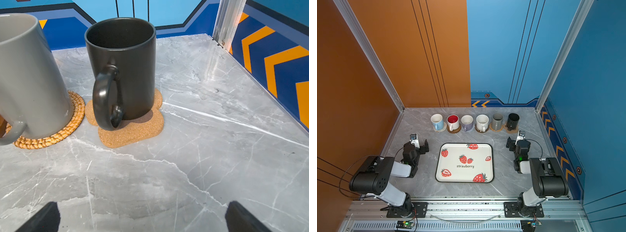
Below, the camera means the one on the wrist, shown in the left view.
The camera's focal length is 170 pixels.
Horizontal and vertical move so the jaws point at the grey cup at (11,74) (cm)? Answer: left 12.0 cm, up 5.0 cm
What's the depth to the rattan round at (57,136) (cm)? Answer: 21.7 cm
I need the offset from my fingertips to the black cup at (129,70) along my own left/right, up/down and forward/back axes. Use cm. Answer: left 1.4 cm, up 4.8 cm, forward 11.6 cm
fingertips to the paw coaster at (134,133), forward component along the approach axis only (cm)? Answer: 12.2 cm
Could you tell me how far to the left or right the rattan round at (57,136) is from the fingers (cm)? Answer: left 11.2 cm
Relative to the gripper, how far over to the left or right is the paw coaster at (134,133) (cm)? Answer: left 1.2 cm
